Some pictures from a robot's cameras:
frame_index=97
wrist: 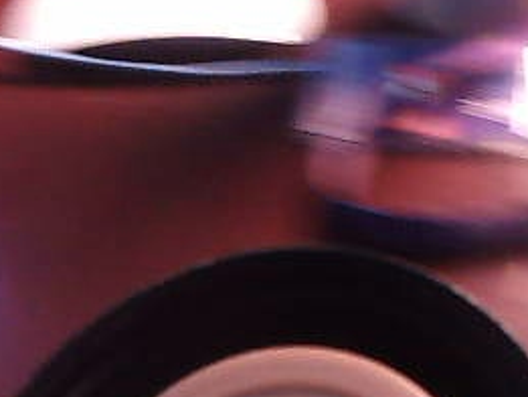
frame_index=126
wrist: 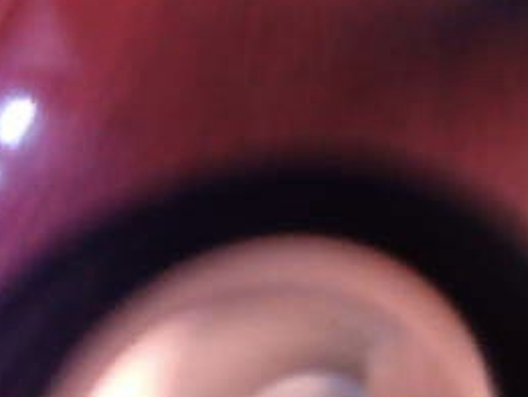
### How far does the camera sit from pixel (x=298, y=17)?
28 cm

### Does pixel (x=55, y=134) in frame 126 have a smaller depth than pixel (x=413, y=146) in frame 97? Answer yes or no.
yes

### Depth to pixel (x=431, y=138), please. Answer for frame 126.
24 cm

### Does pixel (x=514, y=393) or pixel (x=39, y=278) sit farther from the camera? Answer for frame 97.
pixel (x=39, y=278)

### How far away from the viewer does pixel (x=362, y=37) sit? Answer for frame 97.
36 cm

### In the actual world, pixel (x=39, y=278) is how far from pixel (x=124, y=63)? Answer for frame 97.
10 cm

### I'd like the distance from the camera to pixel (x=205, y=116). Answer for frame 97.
35 cm

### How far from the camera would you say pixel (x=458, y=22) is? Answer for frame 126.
27 cm

